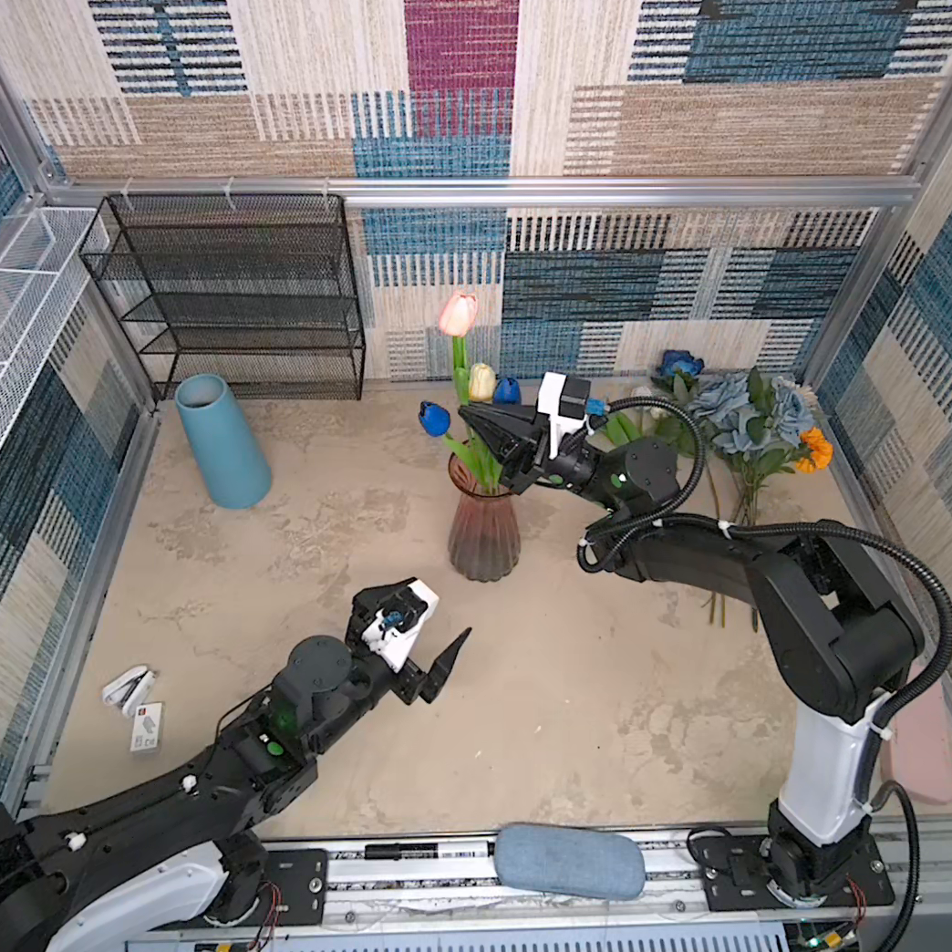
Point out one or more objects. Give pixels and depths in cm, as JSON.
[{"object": "teal cylindrical vase", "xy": [235, 473], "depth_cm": 104.9}, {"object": "small white paper tags", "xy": [129, 692], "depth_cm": 86.0}, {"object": "orange artificial flower", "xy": [822, 450], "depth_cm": 109.7}, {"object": "black wire shelf rack", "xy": [256, 293], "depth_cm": 112.2}, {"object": "blue-grey oval pad", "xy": [540, 857], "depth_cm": 73.9}]
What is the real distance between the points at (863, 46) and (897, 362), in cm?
44.7
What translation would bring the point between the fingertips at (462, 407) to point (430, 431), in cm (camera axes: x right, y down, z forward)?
-3.7, 2.5, 6.6
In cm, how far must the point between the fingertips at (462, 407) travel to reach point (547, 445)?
10.1
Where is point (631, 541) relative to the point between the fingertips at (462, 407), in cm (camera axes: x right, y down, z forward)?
17.4, 14.1, -3.5
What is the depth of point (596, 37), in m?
0.839
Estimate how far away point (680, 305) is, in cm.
118.3
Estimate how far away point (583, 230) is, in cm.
106.1
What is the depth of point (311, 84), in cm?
86.6
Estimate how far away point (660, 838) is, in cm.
79.5
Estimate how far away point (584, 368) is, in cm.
127.9
